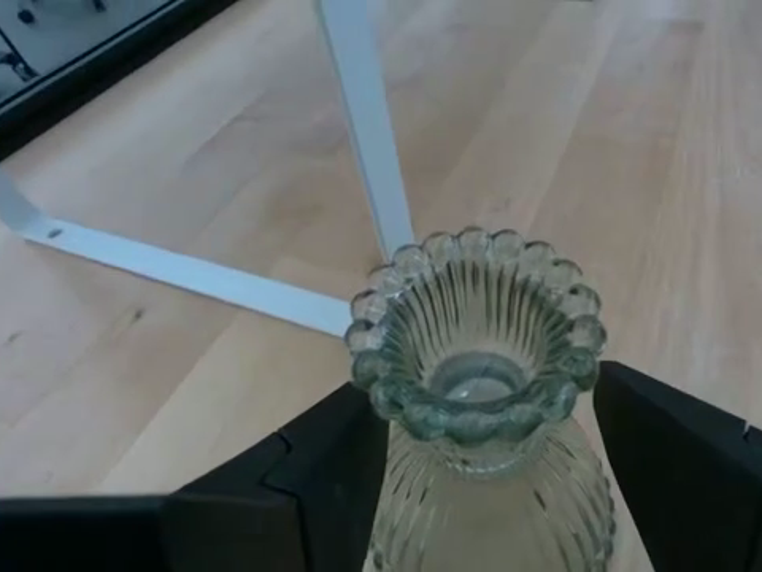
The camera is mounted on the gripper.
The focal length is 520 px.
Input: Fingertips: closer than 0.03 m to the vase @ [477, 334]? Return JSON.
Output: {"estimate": true}
